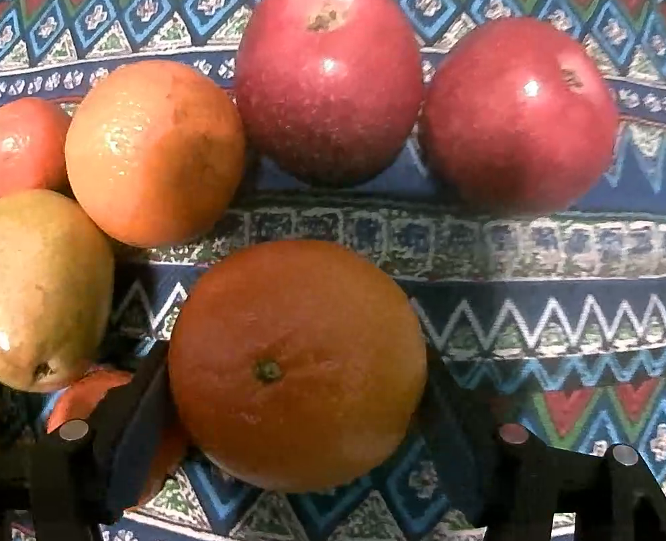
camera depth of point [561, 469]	70 mm
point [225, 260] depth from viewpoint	99 mm
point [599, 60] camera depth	163 mm
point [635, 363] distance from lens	137 mm
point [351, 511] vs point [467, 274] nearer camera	Point [351, 511]
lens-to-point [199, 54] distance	169 mm
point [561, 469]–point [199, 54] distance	207 mm
